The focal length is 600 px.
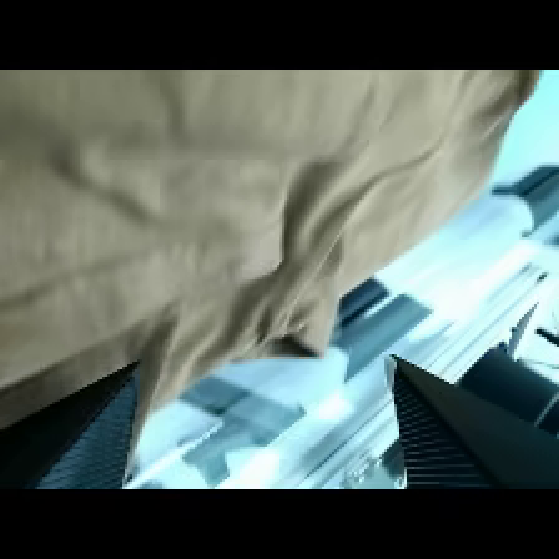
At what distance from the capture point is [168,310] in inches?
10.78

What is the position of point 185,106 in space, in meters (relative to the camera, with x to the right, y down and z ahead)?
(-0.028, -0.068, 0.221)

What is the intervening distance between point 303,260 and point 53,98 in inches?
6.80

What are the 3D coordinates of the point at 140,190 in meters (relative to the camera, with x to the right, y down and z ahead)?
(-0.045, -0.037, 0.227)

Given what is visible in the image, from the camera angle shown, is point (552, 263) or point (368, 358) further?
point (552, 263)

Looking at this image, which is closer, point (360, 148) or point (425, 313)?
point (360, 148)

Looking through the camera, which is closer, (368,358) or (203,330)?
(203,330)

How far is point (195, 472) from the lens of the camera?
335 millimetres

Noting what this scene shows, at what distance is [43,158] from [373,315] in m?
0.277

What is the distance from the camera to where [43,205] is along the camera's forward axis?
200mm

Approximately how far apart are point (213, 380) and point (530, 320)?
1.451ft

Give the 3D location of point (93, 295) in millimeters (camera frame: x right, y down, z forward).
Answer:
(-66, 3, 237)

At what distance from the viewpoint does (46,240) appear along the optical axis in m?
0.208

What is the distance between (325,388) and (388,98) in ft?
0.617

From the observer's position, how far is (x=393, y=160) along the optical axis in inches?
13.60

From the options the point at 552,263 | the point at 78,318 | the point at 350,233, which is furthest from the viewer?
the point at 552,263

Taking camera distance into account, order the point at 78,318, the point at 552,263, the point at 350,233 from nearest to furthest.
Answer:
the point at 78,318 < the point at 350,233 < the point at 552,263

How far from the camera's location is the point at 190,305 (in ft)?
0.930

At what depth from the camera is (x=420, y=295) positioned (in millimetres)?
449

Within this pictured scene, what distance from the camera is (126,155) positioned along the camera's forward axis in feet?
0.702

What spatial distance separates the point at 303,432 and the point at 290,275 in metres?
0.128

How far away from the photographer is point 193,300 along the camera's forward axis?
0.283 m

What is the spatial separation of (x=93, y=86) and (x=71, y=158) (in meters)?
0.025
